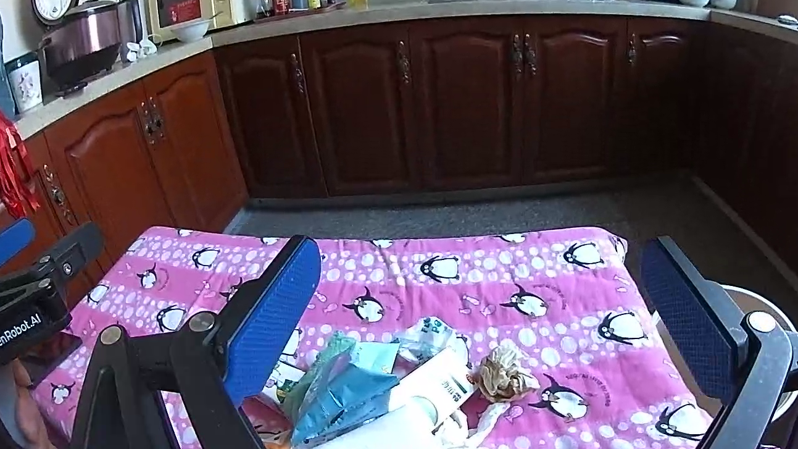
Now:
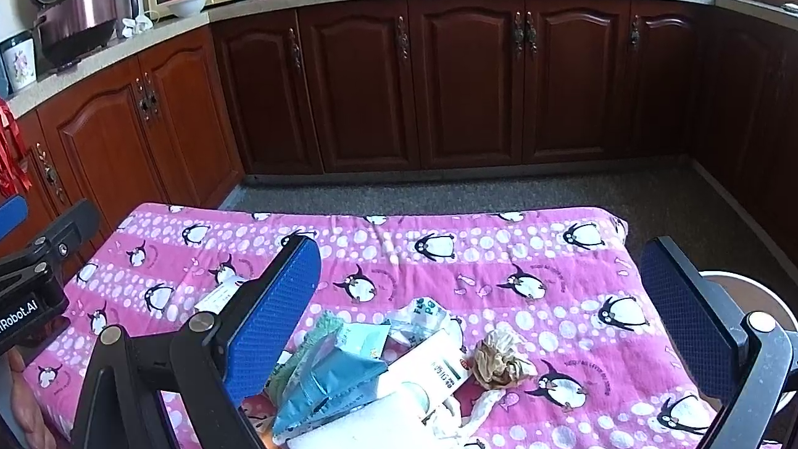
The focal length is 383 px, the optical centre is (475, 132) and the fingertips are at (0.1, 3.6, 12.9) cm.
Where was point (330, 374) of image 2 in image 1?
[345, 388]
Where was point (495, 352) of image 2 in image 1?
[500, 367]
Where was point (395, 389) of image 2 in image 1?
[406, 402]
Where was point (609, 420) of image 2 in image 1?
[609, 429]
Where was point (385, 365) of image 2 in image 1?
[397, 379]
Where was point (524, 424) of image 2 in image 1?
[528, 434]
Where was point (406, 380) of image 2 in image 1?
[415, 394]
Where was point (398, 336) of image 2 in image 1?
[406, 354]
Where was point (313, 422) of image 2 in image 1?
[328, 433]
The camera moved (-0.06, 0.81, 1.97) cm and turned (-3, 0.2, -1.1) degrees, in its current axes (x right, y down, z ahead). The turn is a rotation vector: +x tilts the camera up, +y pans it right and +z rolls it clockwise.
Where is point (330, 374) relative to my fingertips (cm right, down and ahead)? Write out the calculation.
Match in image 1: (345, 388)
Lens distortion: too large to triangulate
Estimated depth ~ 18.0 cm
Right of the camera ~ -8.5 cm
Down from the camera ~ 14.2 cm
From the fingertips = (right, down, depth) - fingertips = (-8.5, 14.2, 18.0) - (0.1, 3.6, 12.9) = (-8.6, 10.6, 5.1) cm
Would closing now pinch that exact spot? no
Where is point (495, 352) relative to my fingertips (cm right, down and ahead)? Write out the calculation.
Match in image 1: (500, 367)
Lens distortion: too large to triangulate
Estimated depth ~ 28.3 cm
Right of the camera ~ 1.7 cm
Down from the camera ~ 18.4 cm
From the fingertips = (right, down, depth) - fingertips = (1.7, 18.4, 28.3) - (0.1, 3.6, 12.9) = (1.6, 14.8, 15.4) cm
Would closing now pinch that exact spot? no
